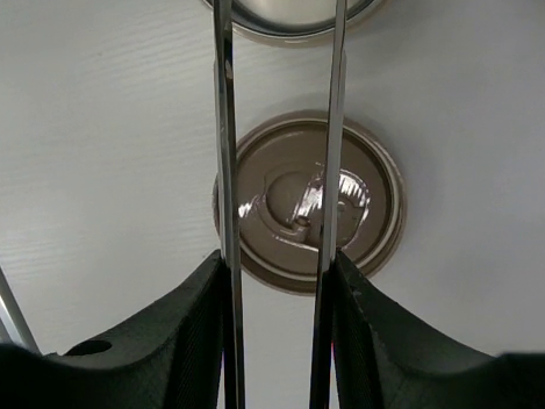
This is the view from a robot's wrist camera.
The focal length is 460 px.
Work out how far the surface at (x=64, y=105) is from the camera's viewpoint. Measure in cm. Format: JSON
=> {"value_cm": 28.8}
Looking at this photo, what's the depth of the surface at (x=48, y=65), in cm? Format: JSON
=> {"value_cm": 28.0}
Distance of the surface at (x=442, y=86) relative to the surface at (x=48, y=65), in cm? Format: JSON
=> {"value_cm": 23.5}
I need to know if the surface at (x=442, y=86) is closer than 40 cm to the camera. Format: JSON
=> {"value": true}
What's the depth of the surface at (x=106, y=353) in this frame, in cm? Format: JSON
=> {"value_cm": 7.3}
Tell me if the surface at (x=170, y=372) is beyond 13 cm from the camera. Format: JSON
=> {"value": false}
